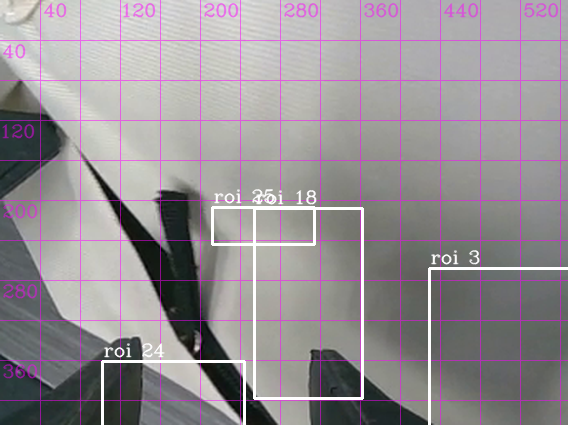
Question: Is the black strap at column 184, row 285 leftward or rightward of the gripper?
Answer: left

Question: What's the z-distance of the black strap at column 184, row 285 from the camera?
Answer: roughly 18.6cm

